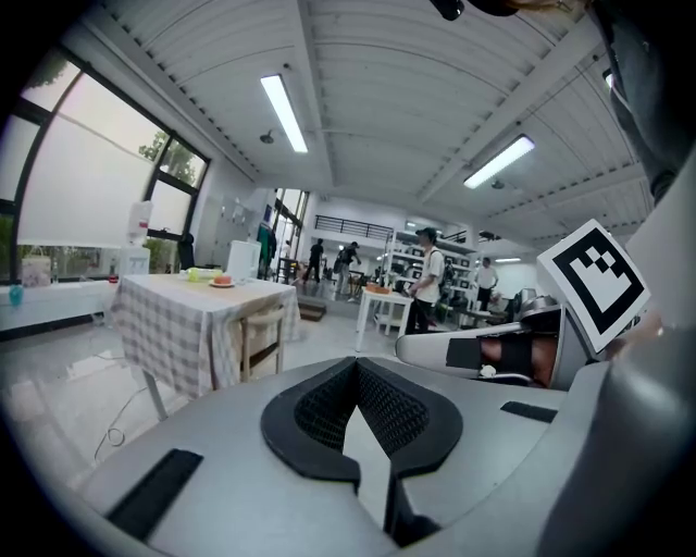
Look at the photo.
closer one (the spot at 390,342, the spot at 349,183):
spot at 390,342
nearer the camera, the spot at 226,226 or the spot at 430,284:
spot at 430,284
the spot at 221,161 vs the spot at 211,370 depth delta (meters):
1.9
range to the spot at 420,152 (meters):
2.0
